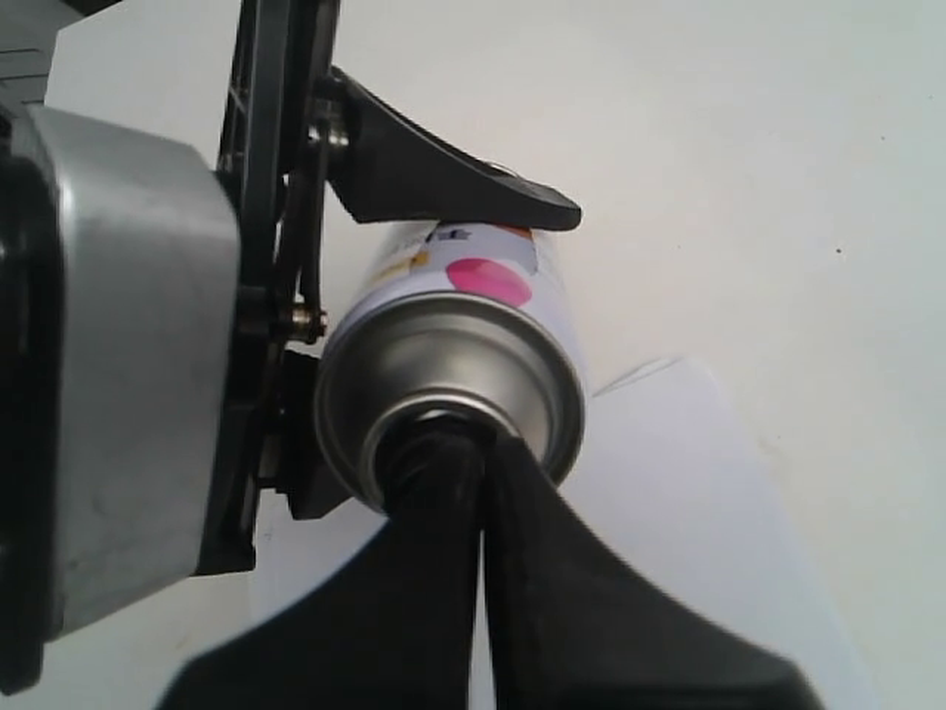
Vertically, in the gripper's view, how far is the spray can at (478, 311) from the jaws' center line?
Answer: Up: 27 millimeters.
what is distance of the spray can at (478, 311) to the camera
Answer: 140 millimeters.
